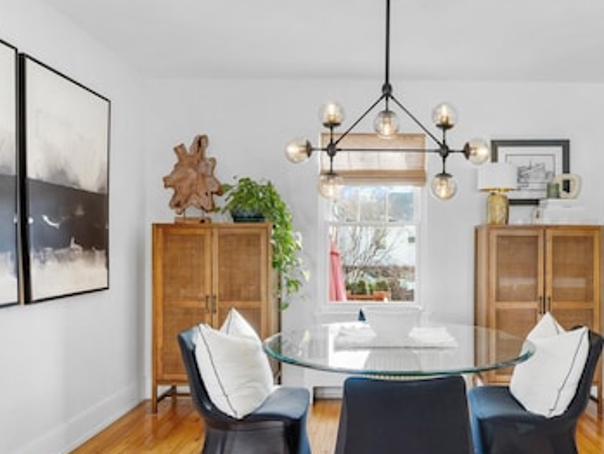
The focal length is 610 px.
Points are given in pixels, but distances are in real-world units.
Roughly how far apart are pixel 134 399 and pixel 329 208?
210 cm

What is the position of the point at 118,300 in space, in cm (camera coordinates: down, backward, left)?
(53, -458, 129)

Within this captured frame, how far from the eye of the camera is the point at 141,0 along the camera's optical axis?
3.47 m

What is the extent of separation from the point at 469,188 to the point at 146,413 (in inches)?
118

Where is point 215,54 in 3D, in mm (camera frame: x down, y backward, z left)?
(-1200, -4396, 586)

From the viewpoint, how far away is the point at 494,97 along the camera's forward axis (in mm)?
4862

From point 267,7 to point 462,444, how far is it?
2.54 meters

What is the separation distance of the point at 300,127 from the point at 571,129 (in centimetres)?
223

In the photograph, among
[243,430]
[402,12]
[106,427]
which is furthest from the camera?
[106,427]

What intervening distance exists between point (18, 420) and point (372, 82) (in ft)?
10.9

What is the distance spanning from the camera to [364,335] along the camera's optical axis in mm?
3072

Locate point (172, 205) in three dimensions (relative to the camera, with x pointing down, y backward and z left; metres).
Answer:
(-0.16, -4.76, 0.96)

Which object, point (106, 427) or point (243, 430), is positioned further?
point (106, 427)

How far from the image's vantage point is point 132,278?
4863 mm

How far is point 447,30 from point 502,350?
2.03 m

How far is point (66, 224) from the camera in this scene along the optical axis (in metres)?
3.73

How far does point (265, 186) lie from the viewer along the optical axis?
15.7 feet

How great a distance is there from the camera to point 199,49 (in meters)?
4.29

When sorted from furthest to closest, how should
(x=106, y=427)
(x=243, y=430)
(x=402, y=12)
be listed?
(x=106, y=427) → (x=402, y=12) → (x=243, y=430)

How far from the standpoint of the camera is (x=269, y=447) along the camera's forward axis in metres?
2.77

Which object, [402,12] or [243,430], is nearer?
[243,430]

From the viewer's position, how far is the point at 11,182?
318 cm

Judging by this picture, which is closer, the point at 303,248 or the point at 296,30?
the point at 296,30
